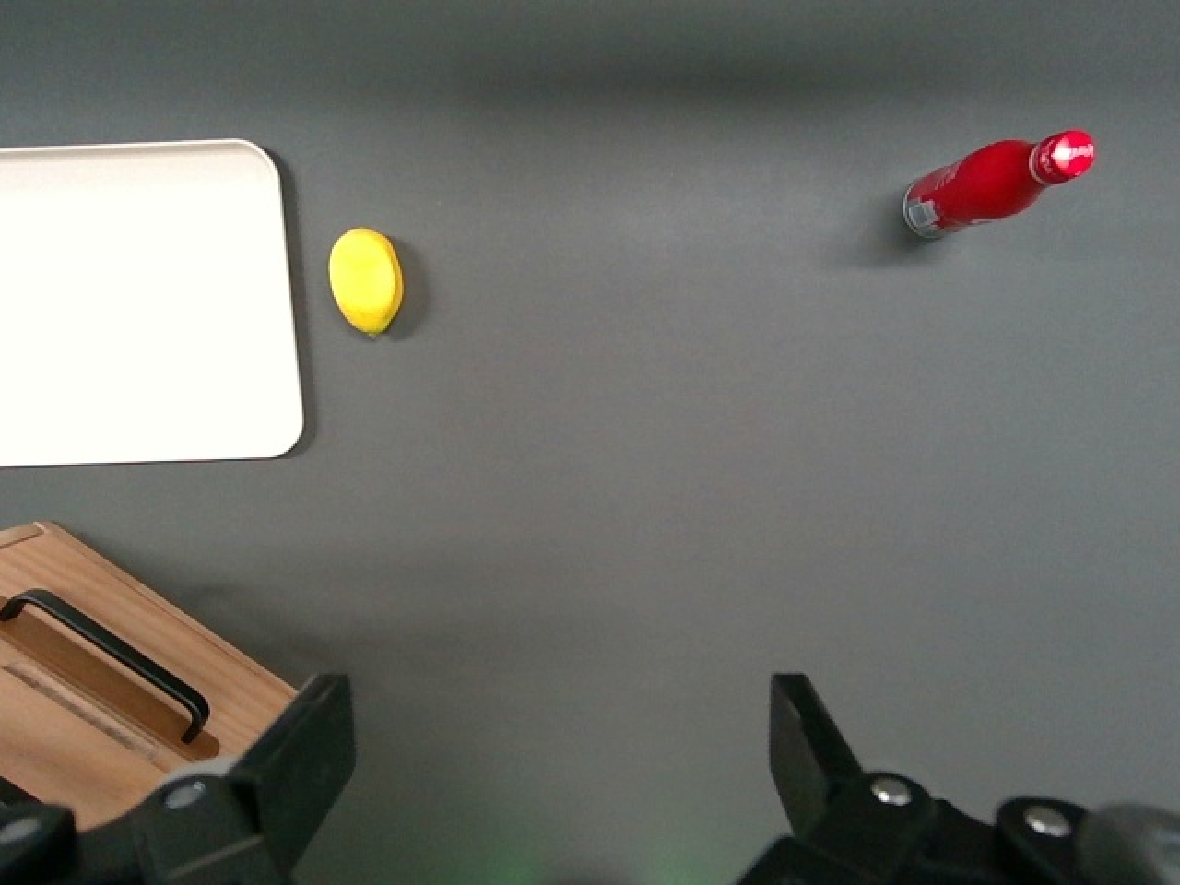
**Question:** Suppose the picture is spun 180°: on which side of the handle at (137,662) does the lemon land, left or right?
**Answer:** left

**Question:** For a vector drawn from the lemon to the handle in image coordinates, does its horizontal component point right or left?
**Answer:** left

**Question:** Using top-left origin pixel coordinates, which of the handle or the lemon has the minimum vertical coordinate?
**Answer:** the lemon

